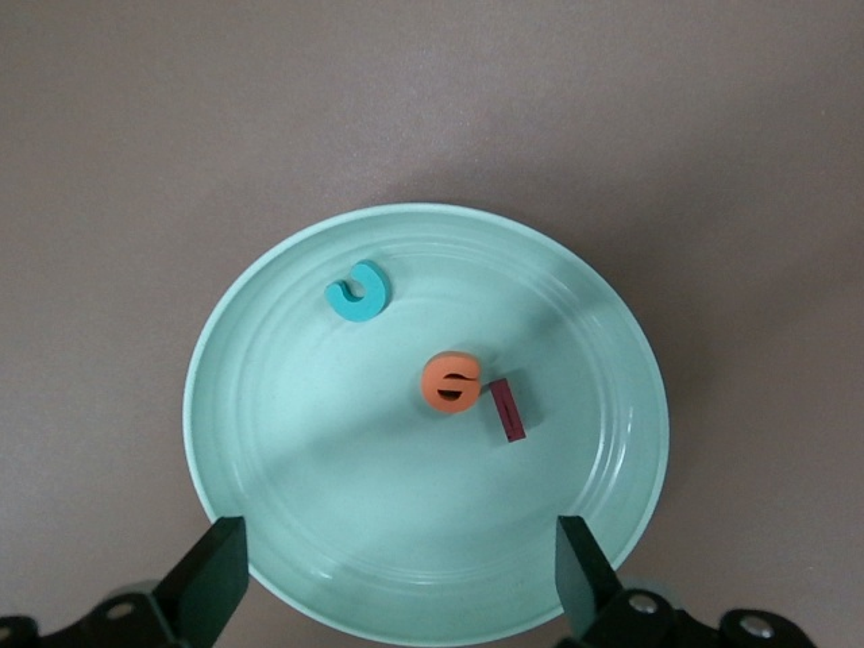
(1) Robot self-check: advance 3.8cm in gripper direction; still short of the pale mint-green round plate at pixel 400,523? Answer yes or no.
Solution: Yes
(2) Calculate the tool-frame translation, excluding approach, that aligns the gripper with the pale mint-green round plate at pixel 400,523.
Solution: Left 0.6cm and down 3.4cm
